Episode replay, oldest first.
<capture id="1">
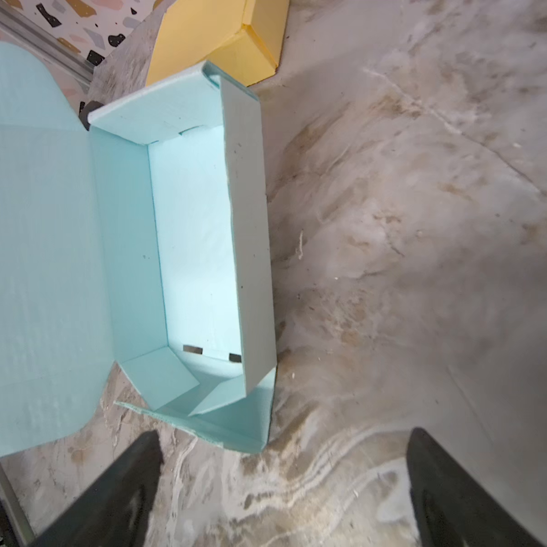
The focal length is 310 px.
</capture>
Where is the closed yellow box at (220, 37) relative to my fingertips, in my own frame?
Shift 4.5 centimetres to the left, 13.2 centimetres up and 23.6 centimetres forward.

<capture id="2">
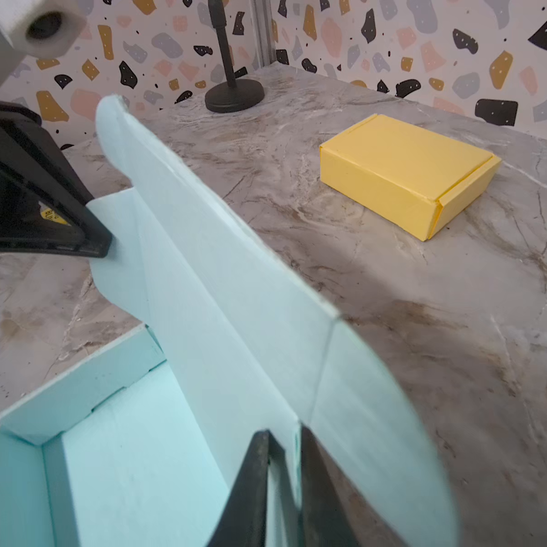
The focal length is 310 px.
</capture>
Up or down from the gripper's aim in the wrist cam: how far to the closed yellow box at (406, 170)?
Looks like 3.3 centimetres up.

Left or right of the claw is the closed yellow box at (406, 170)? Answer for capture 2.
Confirmed: right.

